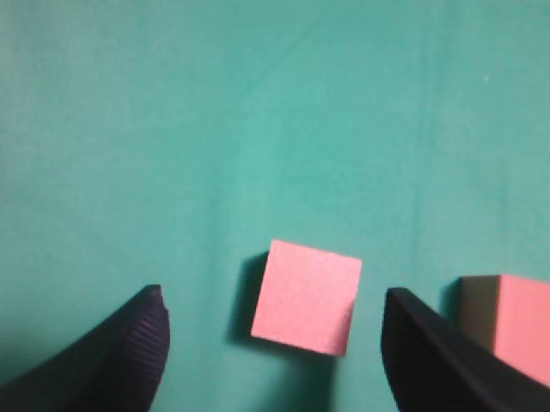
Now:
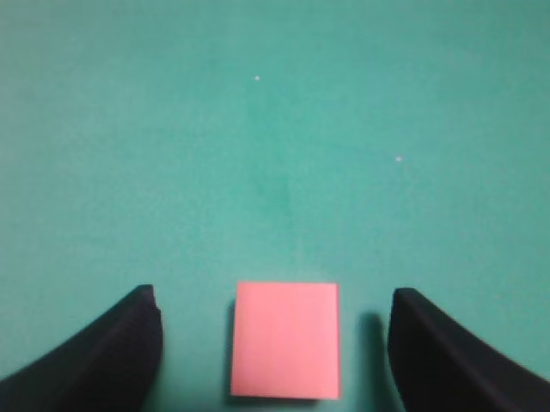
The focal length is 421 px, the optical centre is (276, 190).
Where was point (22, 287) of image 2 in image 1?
[248, 227]
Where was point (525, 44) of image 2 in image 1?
out of view
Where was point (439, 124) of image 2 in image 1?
out of view
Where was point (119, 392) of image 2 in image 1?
on the gripper
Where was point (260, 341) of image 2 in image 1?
[516, 320]
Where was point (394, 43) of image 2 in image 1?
out of view
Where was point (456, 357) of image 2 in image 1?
on the gripper
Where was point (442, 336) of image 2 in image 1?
on the gripper
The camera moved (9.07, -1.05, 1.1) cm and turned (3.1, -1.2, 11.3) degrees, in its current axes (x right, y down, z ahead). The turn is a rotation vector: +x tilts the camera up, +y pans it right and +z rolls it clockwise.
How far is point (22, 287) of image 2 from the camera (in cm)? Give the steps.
In image 1: (248, 227)
Lens distortion: small
Corrected for the turn = (248, 227) rotated by (-3.1, 1.2, -11.3) degrees = (267, 254)
Shift in x = 267 - 22 = 245 px
Pixels from centre = 267 - 276 = -9 px
Depth = (focal length · move right - pixels from centre · move ahead) / shift = (421 · 9.07 - (-9) · 1.1) / 245 = (3818.47 - (-9.9)) / 245 = 3828.37 / 245 = 15.6 cm
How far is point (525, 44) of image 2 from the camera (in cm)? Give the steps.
In image 1: out of view, so can't triangulate
Estimated depth ≈ 18.5 cm
